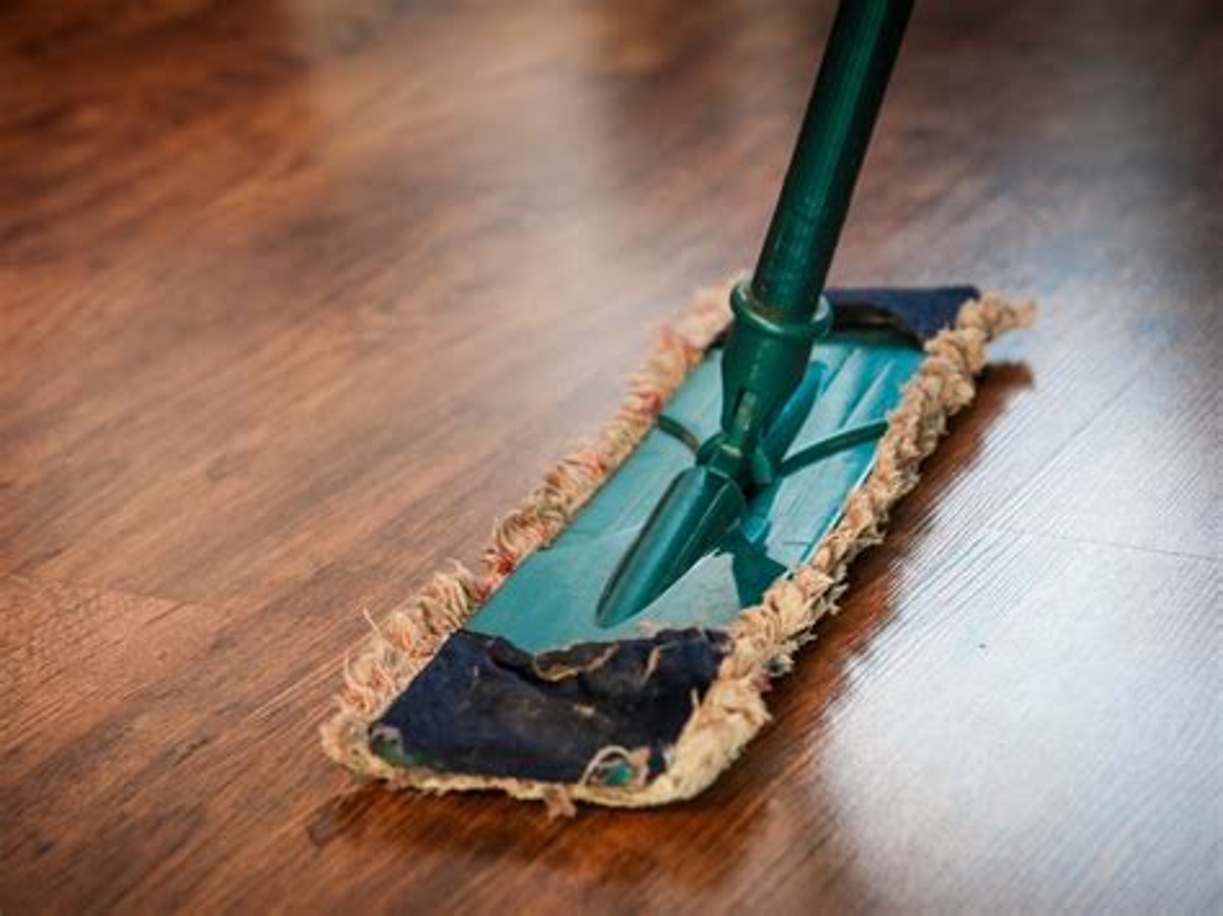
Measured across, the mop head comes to 0.14 m.
